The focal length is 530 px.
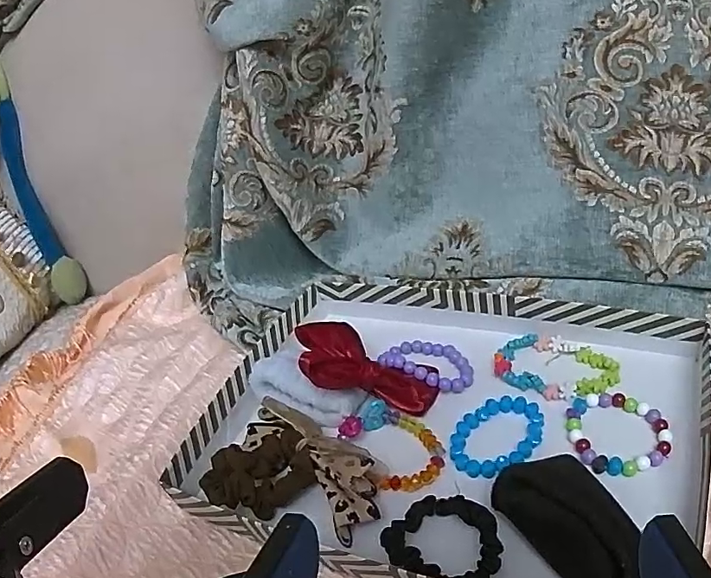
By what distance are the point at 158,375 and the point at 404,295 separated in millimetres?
251

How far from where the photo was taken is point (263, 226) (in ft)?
1.710

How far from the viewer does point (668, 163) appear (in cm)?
35.9

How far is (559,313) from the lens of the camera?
374mm

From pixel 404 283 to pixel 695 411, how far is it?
0.867 feet

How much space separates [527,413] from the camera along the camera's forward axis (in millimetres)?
332

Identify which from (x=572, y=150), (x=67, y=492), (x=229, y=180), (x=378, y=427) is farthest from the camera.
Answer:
(x=229, y=180)

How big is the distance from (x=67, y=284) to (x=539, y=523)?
2.664ft

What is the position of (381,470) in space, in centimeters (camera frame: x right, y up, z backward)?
(1.5, -11.6, -32.9)

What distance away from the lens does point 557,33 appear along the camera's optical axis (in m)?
0.378

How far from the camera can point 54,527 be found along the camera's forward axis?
0.128m

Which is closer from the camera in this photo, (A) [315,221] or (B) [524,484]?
(B) [524,484]

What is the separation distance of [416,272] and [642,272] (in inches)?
7.63

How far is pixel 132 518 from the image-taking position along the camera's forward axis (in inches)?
13.41

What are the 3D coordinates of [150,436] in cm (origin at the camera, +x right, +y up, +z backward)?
(-16.9, -10.9, -39.6)

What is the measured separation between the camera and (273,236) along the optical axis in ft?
1.735

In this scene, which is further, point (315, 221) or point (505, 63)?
point (315, 221)

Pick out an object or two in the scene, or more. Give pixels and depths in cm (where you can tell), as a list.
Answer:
- blue beaded bracelet [496,433]
- teal damask cloth [639,31]: 34.9 cm
- black scrunchie [442,537]: 27.5 cm
- red velvet bow [362,364]: 36.4 cm
- shallow striped cardboard tray [704,377]: 28.4 cm
- purple beaded bracelet [427,364]
